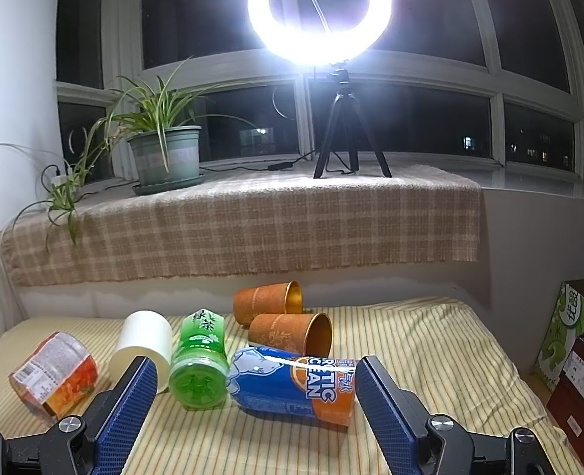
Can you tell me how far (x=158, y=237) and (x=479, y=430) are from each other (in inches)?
19.84

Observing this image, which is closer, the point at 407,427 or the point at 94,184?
the point at 407,427

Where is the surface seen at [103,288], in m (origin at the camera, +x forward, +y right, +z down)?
(0.497, -0.344, 0.086)

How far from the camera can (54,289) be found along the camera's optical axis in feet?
1.619

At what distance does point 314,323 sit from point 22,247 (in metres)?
0.578

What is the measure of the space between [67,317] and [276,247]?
0.429 metres

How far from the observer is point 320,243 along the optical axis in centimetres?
47.5

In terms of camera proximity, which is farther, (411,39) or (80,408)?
(411,39)

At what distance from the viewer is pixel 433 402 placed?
27.3 cm

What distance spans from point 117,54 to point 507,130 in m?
1.683

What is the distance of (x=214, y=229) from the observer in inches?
18.32

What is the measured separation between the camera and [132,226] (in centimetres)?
46.2

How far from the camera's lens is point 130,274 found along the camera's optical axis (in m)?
0.483

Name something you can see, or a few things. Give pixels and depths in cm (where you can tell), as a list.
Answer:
- green cup (199, 366): 27.7 cm
- orange-red labelled cup (56, 381): 24.1 cm
- white cup (143, 346): 29.1 cm
- green bag (568, 330)

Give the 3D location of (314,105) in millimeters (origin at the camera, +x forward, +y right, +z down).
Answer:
(1123, 96, -503)

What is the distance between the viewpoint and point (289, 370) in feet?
0.881

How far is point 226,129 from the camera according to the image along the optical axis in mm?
1172

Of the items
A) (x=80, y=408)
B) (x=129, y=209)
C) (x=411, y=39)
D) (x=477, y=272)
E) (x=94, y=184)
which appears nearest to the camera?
(x=80, y=408)
